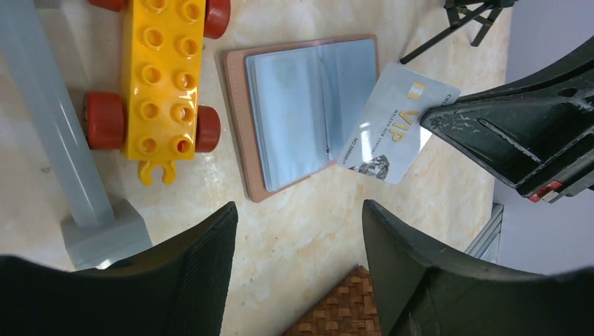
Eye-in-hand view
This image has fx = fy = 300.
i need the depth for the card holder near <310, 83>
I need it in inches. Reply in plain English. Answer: 8.9 inches.
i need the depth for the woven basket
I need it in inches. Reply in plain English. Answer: 11.3 inches.
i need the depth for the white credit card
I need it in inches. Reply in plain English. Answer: 8.7 inches.
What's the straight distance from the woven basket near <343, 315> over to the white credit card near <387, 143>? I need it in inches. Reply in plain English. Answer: 6.8 inches
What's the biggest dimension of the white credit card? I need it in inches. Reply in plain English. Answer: It comes to about 3.2 inches.
